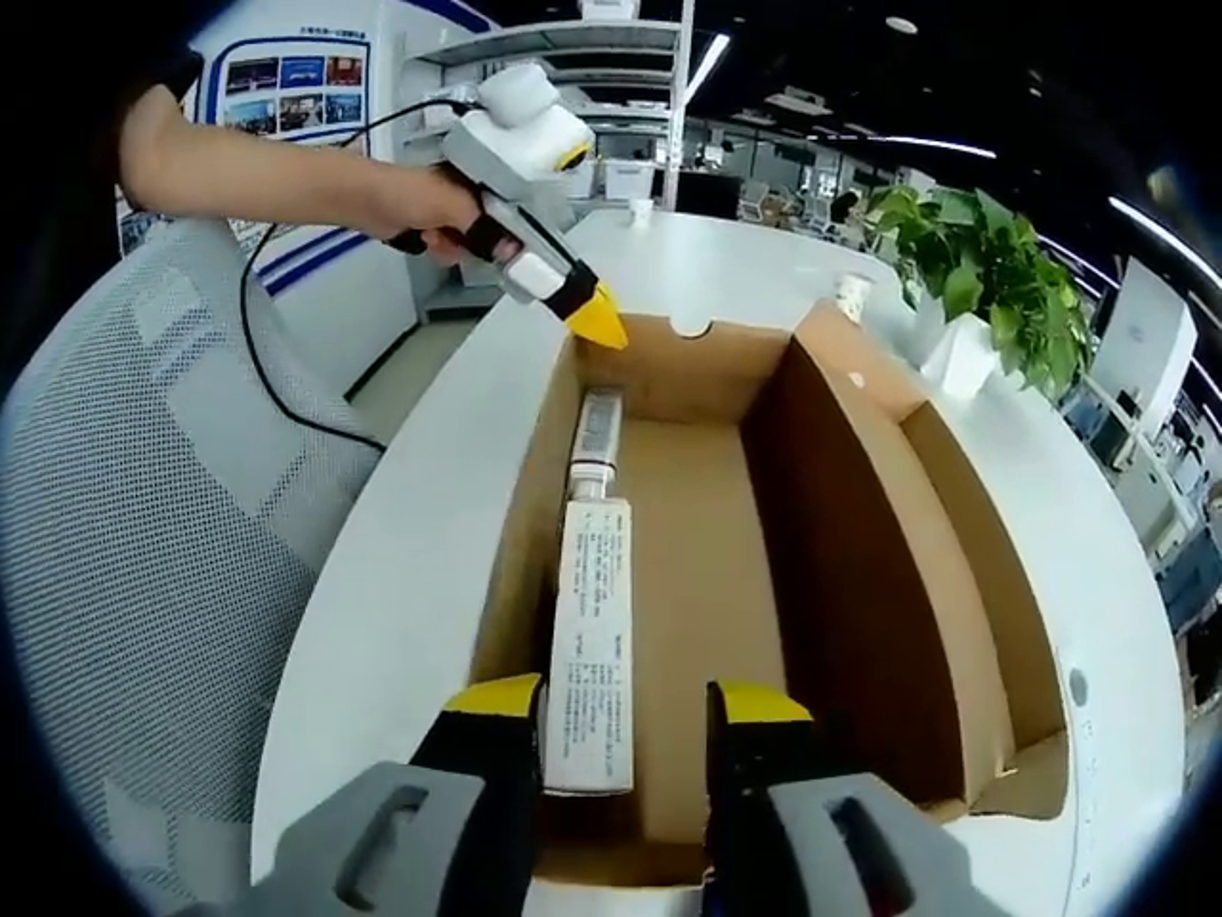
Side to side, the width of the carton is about 3cm.
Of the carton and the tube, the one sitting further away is the tube.
